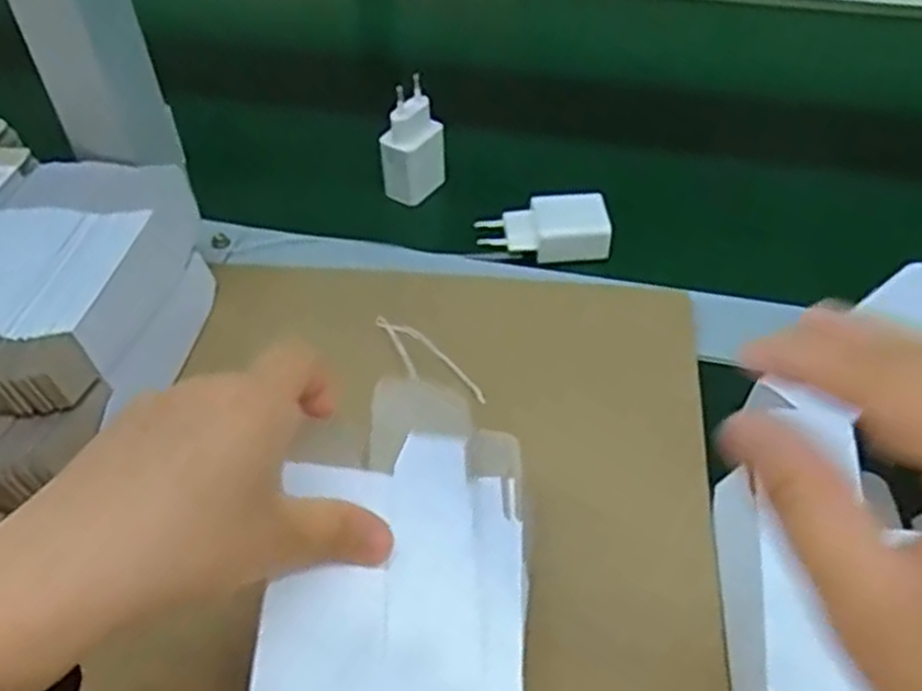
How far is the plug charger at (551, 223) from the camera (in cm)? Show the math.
Edges: (473, 227), (610, 219)
Actual size ≈ 8.5 cm
Apparent size = sqrt((610 - 473)^2 + (227 - 219)^2) = 137 px
Focal length ≈ 840 px
Depth = focal length * actual size / apparent size = 840 * 8.5 / 137 = 52.1 cm
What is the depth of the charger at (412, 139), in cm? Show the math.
Edges: (413, 74), (421, 203)
Actual size ≈ 8.4 cm
Apparent size = sqrt((421 - 413)^2 + (203 - 74)^2) = 129 px
Depth = focal length * actual size / apparent size = 840 * 8.4 / 129 = 54.7 cm
